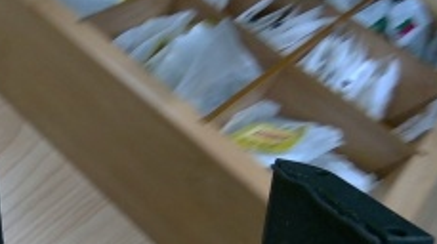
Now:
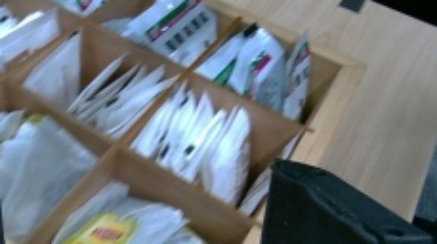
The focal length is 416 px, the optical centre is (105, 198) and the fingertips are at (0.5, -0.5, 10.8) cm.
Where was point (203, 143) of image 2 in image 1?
[360, 79]
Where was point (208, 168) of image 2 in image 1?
[366, 100]
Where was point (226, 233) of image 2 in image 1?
[380, 160]
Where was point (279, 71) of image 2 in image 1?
[422, 39]
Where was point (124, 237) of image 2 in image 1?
[294, 138]
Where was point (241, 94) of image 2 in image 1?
[393, 47]
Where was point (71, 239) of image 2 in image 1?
[235, 134]
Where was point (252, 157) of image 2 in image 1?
[393, 108]
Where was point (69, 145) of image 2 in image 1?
[237, 53]
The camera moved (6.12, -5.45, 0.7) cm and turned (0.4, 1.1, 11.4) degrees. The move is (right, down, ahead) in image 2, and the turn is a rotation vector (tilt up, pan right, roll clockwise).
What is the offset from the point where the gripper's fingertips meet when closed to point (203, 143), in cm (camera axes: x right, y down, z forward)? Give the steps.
Same point in image 1: (360, 79)
Lens distortion: small
Without the rotation = (360, 79) rotated by (-0.4, -1.1, -11.4) degrees = (321, 37)
Shift in x = 321 - 203 = 118 px
Pixels from centre = 321 - 105 = 216 px
Depth = (focal length * move right - pixels from centre * move ahead) / shift = (416 * 6.12 - 216 * 0.7) / 118 = (2545.92 - 151.2) / 118 = 2394.72 / 118 = 20.3 cm
Right of the camera = (x - centre x) * depth / focal length = (203 - 105) * 20.3 / 416 = 4.8 cm
Down from the camera = (y - centre y) * depth / focal length = (143 - 198) * 20.3 / 416 = -2.7 cm
From the fingertips = (right, down, depth) - fingertips = (4.8, -2.7, 20.3) - (0.5, -0.5, 10.8) = (4.3, -2.2, 9.5) cm
If I closed now, would that point be between the fingertips? no
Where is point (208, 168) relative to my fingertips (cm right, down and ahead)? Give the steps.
Same point in image 1: (366, 100)
Lens distortion: small
Without the rotation = (366, 100) rotated by (-0.4, -1.1, -11.4) degrees = (331, 56)
Shift in x = 331 - 208 = 123 px
Pixels from centre = 331 - 105 = 226 px
Depth = (focal length * move right - pixels from centre * move ahead) / shift = (416 * 6.12 - 226 * 0.7) / 123 = (2545.92 - 158.2) / 123 = 2387.72 / 123 = 19.4 cm
Right of the camera = (x - centre x) * depth / focal length = (208 - 105) * 19.4 / 416 = 4.8 cm
Down from the camera = (y - centre y) * depth / focal length = (168 - 198) * 19.4 / 416 = -1.4 cm
From the fingertips = (right, down, depth) - fingertips = (4.8, -1.4, 19.4) - (0.5, -0.5, 10.8) = (4.3, -0.9, 8.6) cm
If I closed now, would that point be between the fingertips? no
